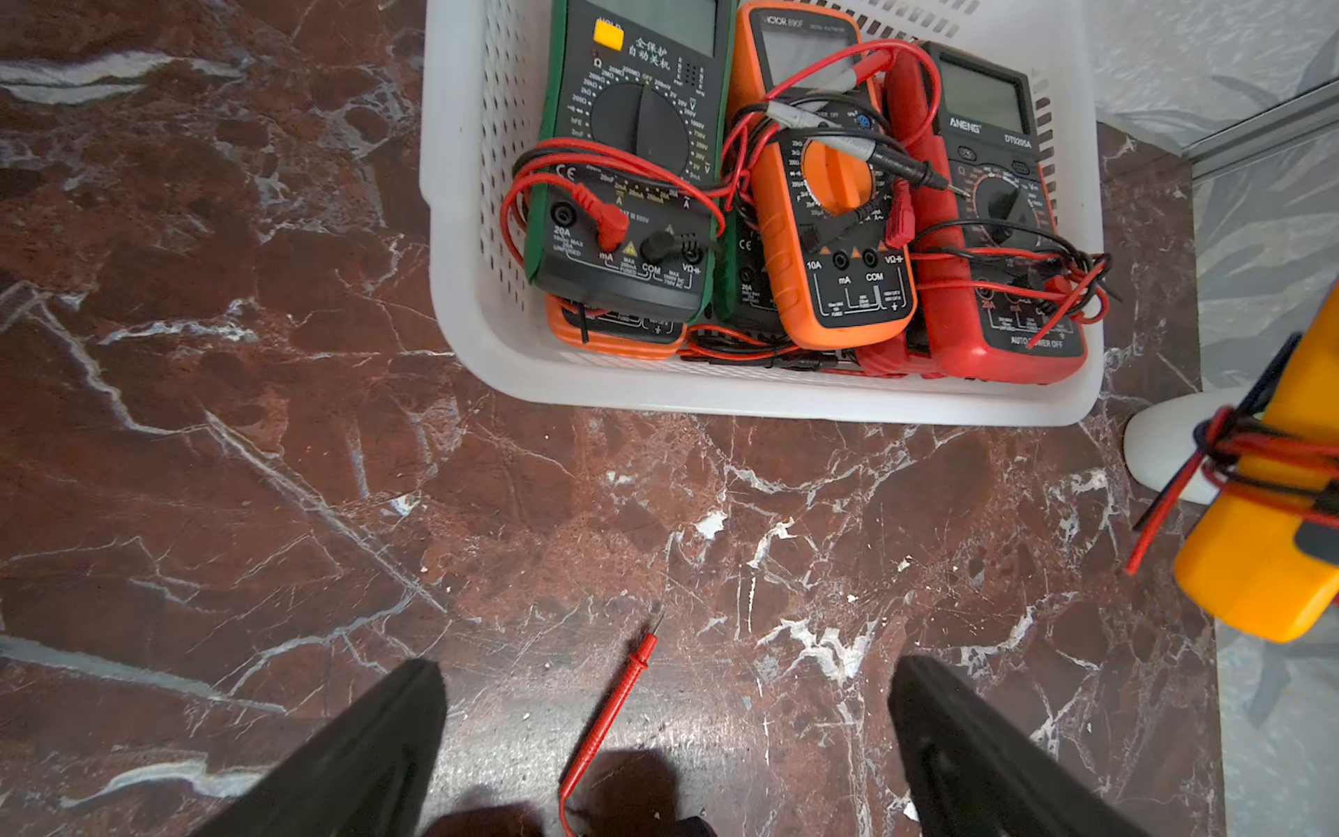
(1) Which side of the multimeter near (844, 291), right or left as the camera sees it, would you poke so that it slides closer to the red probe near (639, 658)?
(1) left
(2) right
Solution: 2
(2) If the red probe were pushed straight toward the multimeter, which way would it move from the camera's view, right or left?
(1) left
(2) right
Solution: 2
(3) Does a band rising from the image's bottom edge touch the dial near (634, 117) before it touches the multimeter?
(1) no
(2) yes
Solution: 1
